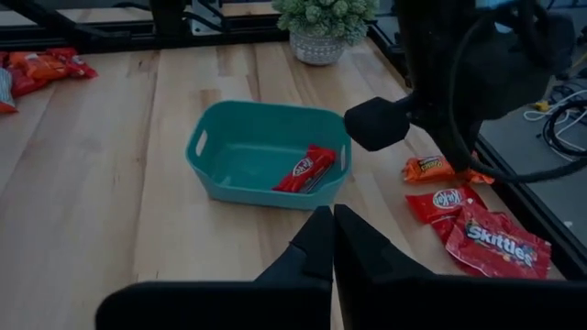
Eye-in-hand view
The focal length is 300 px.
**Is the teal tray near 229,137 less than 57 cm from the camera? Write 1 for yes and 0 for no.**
1

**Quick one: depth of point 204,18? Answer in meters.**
0.509 m

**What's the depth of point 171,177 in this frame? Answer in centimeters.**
32.8 cm

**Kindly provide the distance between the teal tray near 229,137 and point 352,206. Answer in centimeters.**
16.1 cm

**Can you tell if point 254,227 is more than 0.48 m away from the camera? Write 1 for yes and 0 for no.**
0

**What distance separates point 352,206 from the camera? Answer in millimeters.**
316 mm

